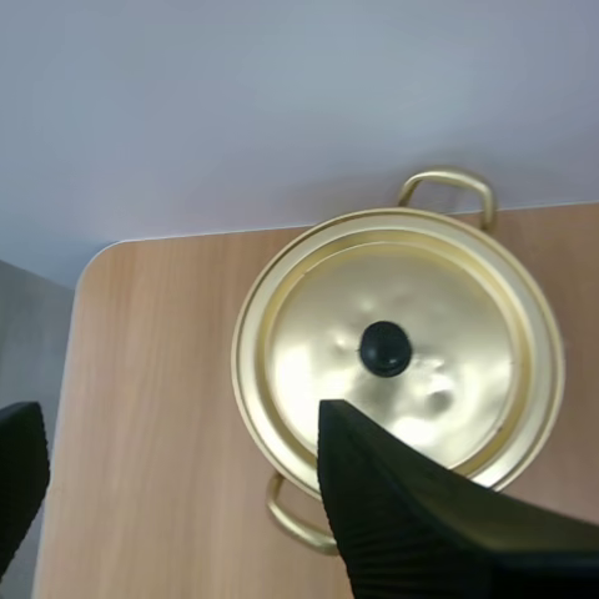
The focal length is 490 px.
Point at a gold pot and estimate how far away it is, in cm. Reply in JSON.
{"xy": [397, 312], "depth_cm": 27.1}
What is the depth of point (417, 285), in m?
0.274
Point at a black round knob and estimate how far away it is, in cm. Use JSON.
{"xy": [387, 352], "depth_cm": 24.7}
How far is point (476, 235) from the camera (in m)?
0.269
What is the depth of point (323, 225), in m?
0.297
